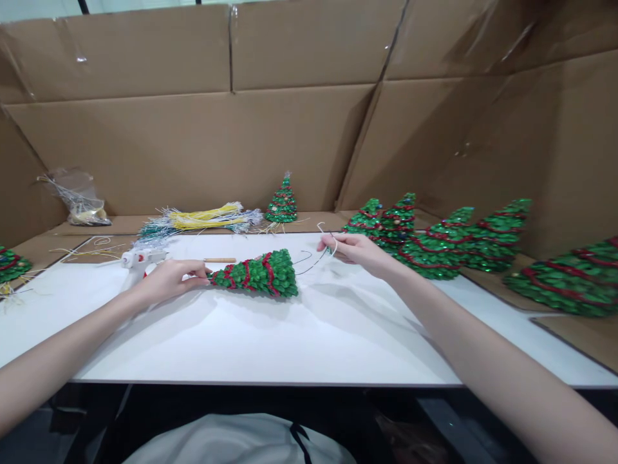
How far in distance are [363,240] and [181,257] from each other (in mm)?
362

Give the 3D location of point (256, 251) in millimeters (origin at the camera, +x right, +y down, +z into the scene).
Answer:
(-119, 63, 480)

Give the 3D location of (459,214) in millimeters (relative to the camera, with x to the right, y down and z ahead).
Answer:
(222, -37, 447)

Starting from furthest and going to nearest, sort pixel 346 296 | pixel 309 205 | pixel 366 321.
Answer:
pixel 309 205 > pixel 346 296 > pixel 366 321

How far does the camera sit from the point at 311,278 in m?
0.42

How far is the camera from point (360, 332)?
336mm

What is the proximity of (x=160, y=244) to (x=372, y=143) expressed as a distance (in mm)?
687

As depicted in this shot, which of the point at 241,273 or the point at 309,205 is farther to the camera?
the point at 309,205

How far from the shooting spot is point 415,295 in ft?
1.09

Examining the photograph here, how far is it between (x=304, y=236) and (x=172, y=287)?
1.279ft

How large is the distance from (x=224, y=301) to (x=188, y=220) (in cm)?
32.8

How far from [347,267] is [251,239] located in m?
0.23

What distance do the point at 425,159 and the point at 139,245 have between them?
2.814ft

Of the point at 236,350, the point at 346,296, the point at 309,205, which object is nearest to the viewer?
the point at 236,350

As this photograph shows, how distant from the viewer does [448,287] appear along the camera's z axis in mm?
489

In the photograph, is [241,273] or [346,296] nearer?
[241,273]

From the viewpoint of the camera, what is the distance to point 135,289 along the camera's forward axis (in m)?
0.22

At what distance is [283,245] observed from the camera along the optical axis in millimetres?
526

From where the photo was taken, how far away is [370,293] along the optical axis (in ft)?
1.38

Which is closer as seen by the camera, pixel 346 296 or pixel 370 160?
pixel 346 296

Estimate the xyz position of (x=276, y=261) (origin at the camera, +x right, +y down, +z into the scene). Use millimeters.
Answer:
(-48, 60, 319)

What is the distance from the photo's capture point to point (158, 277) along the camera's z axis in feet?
0.78

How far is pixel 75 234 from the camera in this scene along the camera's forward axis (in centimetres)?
38.1
